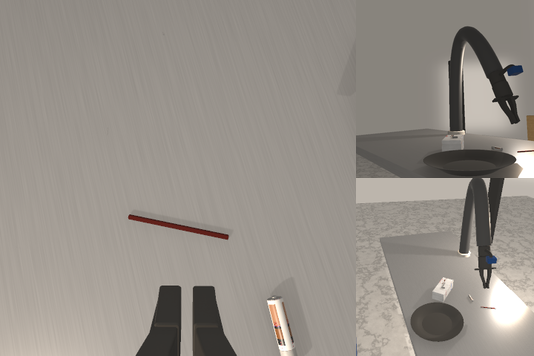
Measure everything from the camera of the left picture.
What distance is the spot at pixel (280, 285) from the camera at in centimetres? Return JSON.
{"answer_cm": 23.0}
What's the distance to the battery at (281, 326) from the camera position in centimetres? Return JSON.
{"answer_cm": 21.5}
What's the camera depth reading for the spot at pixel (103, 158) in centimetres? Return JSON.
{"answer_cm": 26.0}
